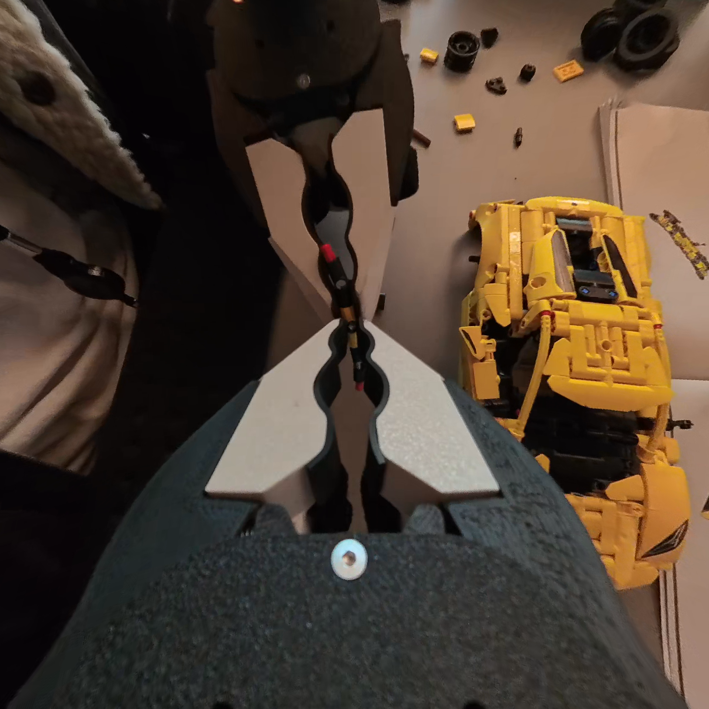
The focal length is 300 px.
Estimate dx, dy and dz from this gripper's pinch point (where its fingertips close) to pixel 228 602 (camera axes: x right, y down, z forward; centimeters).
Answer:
(-1.8, 5.3, -10.7)

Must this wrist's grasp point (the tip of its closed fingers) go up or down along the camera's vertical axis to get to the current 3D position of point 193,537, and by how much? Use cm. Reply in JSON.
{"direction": "down", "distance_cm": 5.0}

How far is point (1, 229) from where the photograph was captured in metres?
0.16

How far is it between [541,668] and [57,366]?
292 mm

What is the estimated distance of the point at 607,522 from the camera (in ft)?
0.57

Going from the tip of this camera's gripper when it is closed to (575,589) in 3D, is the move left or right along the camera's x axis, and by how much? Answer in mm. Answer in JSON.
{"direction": "right", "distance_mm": 37}

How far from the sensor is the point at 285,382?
0.10 m

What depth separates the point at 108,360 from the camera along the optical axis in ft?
0.78

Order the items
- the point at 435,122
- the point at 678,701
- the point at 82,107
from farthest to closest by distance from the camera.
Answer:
the point at 435,122 > the point at 82,107 > the point at 678,701

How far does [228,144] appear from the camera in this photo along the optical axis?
138 millimetres

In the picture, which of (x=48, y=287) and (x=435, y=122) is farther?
(x=435, y=122)

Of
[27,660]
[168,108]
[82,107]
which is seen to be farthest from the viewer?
[168,108]

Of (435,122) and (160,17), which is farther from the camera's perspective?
(435,122)

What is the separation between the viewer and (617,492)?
175 mm

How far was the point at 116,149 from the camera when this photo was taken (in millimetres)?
184

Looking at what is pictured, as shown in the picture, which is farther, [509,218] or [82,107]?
[509,218]

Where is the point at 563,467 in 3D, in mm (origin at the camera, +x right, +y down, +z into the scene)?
(127, 68, 180)

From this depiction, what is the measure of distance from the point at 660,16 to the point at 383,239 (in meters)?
0.40

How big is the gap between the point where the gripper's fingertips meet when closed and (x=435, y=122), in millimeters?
260

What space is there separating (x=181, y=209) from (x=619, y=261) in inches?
12.58

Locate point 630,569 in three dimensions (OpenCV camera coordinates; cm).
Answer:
(16.0, 12.4, 17.2)

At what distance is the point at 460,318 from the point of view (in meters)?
0.24

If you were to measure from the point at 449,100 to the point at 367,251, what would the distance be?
0.866 feet

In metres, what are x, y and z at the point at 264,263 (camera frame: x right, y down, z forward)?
(-0.071, -0.072, 0.236)

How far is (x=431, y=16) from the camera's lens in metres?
0.32

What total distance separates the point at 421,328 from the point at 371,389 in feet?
0.48
